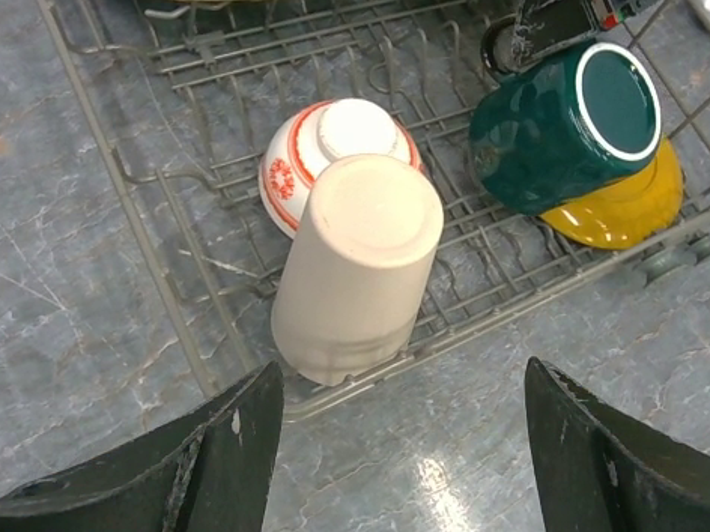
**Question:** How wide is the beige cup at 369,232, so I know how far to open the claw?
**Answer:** 6.6 cm.

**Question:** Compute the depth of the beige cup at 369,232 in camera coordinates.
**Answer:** 25.3 cm.

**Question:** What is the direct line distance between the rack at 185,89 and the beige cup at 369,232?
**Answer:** 24.7 cm.

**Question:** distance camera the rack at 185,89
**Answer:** 41.5 cm.

